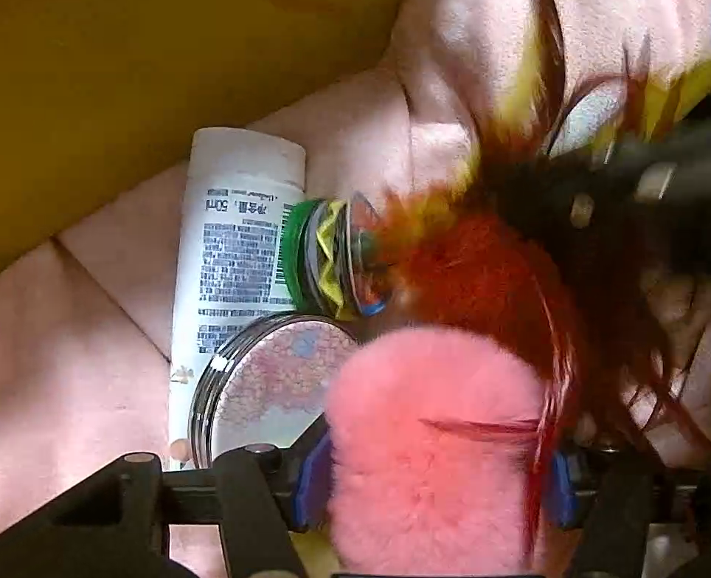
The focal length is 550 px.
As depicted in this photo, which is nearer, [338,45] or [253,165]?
[253,165]

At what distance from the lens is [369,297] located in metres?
0.16

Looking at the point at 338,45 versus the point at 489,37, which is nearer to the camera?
the point at 489,37

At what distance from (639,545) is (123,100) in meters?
0.16

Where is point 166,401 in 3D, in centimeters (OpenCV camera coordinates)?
(-5.8, 3.3, 15.8)

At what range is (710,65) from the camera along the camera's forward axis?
0.11 metres

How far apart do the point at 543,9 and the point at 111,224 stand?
0.15 m

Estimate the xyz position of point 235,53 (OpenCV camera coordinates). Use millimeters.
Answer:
(-39, -73, 159)

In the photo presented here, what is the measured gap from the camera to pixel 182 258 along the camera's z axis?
0.16m

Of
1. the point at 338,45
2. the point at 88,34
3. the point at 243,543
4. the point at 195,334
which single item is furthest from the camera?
the point at 338,45

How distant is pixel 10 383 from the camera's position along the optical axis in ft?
0.46

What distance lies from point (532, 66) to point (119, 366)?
0.15 meters

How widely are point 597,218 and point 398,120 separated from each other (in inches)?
4.13

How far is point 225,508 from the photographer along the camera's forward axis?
0.277ft

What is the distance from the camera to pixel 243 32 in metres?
0.15

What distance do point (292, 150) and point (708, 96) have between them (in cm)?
12.7

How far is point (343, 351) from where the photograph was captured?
16.9 centimetres

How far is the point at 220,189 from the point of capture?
162 mm

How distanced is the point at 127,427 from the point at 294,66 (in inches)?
5.16

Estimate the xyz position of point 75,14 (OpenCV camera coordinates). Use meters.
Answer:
(-0.070, -0.065, 0.109)

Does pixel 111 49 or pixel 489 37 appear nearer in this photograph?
pixel 111 49

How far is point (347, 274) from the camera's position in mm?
161

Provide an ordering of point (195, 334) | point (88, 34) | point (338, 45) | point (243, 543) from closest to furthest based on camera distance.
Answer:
1. point (243, 543)
2. point (88, 34)
3. point (195, 334)
4. point (338, 45)
